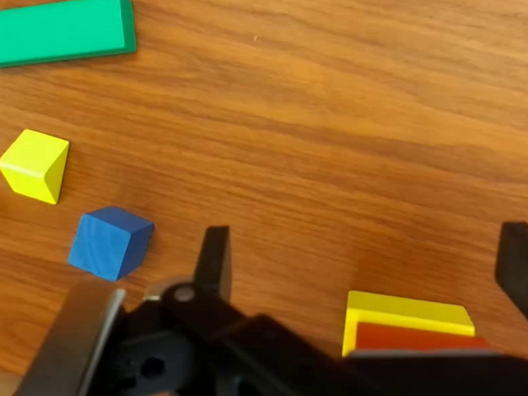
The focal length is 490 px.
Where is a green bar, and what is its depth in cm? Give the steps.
Location: (75, 29)
Edge pixels: (51, 3), (57, 60)
Apparent span = sqrt((57 - 51)^2 + (60 - 3)^2) = 57 px
Real span: about 3.1 cm
Distance = focal length * real span / apparent span = 490 * 3.1 / 57 = 26.6 cm
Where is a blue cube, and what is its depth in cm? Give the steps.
Location: (113, 232)
Edge pixels: (77, 230), (143, 256)
Apparent span = sqrt((143 - 77)^2 + (256 - 230)^2) = 71 px
Real span: about 3.8 cm
Distance = focal length * real span / apparent span = 490 * 3.8 / 71 = 26.2 cm
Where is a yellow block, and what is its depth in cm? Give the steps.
Location: (32, 160)
Edge pixels: (24, 194), (42, 133)
Apparent span = sqrt((42 - 24)^2 + (194 - 133)^2) = 64 px
Real span: about 3.8 cm
Distance = focal length * real span / apparent span = 490 * 3.8 / 64 = 29.1 cm
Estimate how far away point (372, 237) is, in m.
0.266
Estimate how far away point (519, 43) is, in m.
0.242
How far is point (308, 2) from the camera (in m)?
0.258
